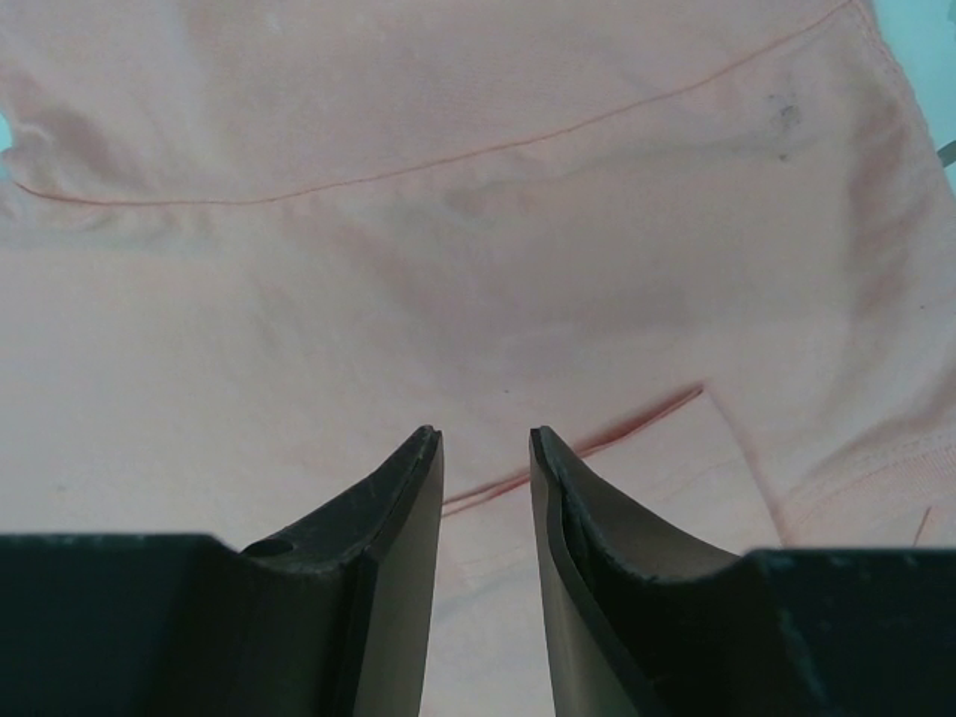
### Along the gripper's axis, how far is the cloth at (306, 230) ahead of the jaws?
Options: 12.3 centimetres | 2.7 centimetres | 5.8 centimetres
5.8 centimetres

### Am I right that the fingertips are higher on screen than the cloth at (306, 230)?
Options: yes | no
no

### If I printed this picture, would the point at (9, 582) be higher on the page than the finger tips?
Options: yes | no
no

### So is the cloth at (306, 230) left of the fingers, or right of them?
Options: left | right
left

